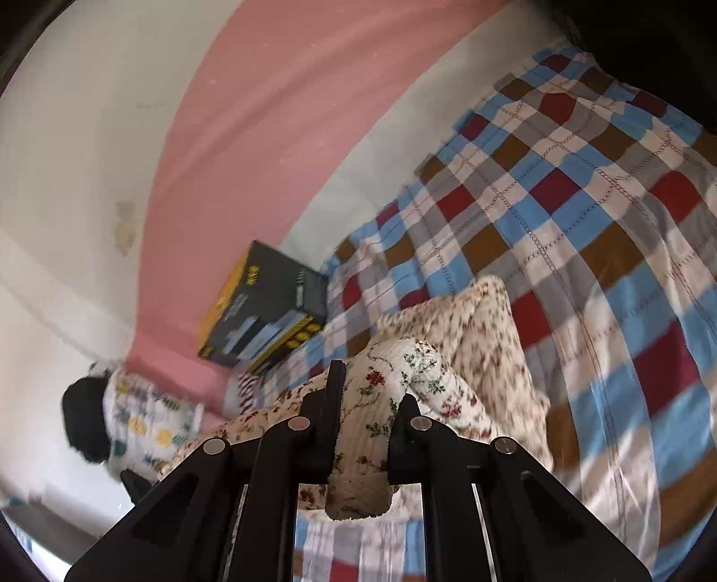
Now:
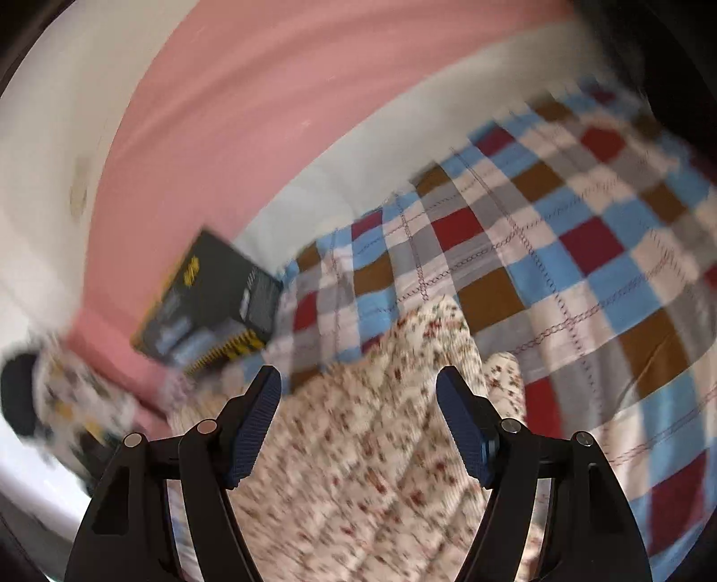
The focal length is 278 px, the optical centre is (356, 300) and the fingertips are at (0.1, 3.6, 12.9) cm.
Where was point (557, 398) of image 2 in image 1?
[540, 301]
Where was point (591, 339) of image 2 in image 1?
[560, 257]
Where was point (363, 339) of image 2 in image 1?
[399, 297]
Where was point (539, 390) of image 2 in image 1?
[526, 301]
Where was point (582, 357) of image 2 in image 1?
[554, 271]
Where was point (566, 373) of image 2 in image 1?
[544, 284]
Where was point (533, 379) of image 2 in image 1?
[521, 294]
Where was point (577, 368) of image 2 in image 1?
[552, 279]
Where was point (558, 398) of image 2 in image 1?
[541, 301]
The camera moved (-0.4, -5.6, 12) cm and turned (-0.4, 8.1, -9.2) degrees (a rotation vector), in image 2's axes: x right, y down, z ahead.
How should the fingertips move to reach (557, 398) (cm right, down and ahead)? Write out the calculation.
Match in image 1: (540, 301)
Lens distortion: too large to triangulate
Depth by eye: about 19.1 cm
Right of the camera: about 18.2 cm
Down from the camera: about 8.8 cm
Offset = (right, down, depth) - fingertips = (18.2, 8.8, 19.1) - (0.1, 3.6, 12.9) = (18.1, 5.2, 6.2) cm
Is that point where the fingertips would close? no
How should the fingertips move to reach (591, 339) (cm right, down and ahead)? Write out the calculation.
Match in image 1: (560, 257)
Lens distortion: too large to triangulate
Depth by eye: about 19.3 cm
Right of the camera: about 22.6 cm
Down from the camera: about 3.7 cm
Offset = (right, down, depth) - fingertips = (22.6, 3.7, 19.3) - (0.1, 3.6, 12.9) = (22.5, 0.1, 6.4) cm
Is that point where the fingertips would close? no
